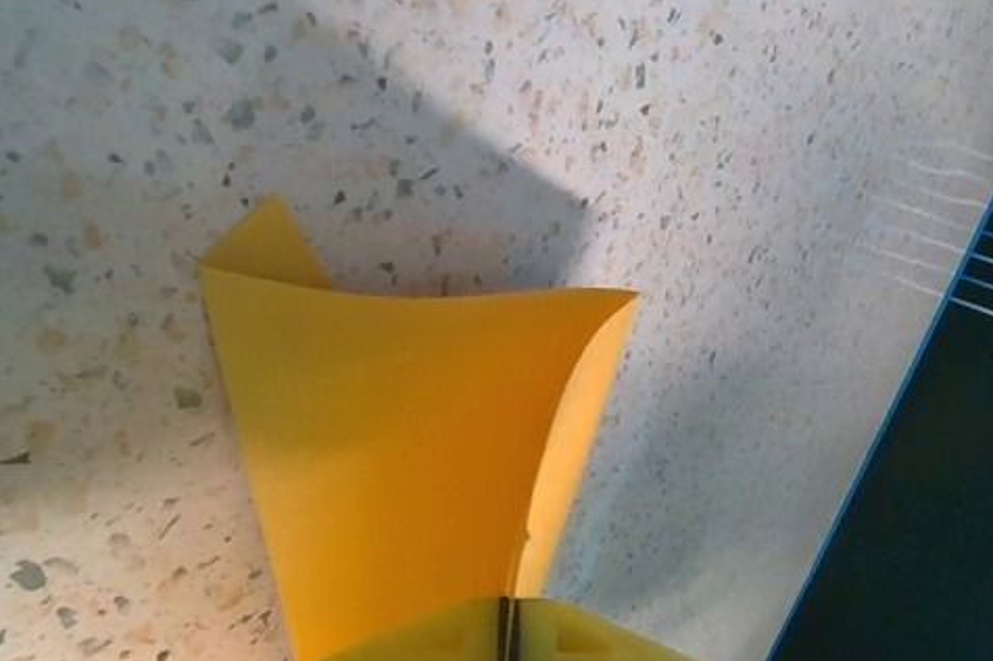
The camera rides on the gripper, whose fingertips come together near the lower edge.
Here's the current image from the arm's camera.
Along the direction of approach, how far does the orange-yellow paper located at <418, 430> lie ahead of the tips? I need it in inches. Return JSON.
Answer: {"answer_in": 1.1}
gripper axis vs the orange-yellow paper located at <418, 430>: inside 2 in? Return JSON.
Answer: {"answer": true}
